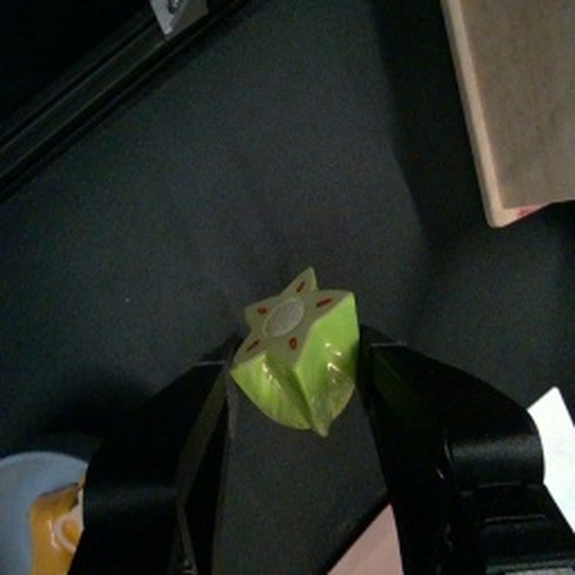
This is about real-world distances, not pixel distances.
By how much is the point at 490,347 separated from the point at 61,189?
33.7cm

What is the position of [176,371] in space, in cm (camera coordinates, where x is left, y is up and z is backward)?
(8.5, -4.6, -26.5)

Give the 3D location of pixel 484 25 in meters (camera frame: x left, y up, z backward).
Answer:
(-0.129, 0.131, -0.230)

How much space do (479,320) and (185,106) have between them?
0.255m

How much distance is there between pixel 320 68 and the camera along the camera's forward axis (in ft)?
0.831

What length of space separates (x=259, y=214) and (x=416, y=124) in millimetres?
127

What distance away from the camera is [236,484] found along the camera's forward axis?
276 mm

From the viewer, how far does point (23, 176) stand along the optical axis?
0.803 ft

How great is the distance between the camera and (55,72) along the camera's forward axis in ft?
0.794

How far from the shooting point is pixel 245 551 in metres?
0.281

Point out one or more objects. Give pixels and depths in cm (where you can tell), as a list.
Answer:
- small yellow-green star-shaped starfruit (299, 356)
- black worktop (270, 158): 25.6 cm

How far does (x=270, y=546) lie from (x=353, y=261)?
0.184 m

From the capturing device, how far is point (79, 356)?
10.19 inches

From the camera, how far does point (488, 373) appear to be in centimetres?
28.3

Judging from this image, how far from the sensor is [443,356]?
0.914 ft
